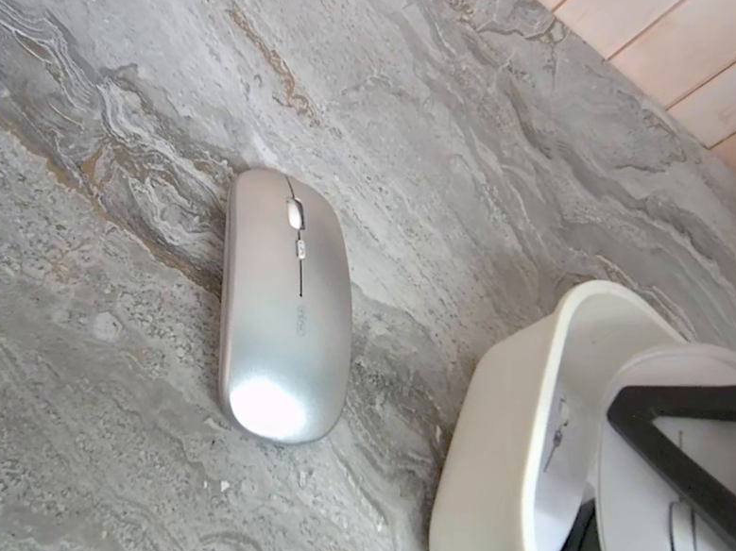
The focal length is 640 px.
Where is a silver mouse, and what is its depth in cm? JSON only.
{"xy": [285, 295], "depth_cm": 24.5}
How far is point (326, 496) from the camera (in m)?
0.251
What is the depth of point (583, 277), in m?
0.385
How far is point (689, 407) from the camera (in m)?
0.216
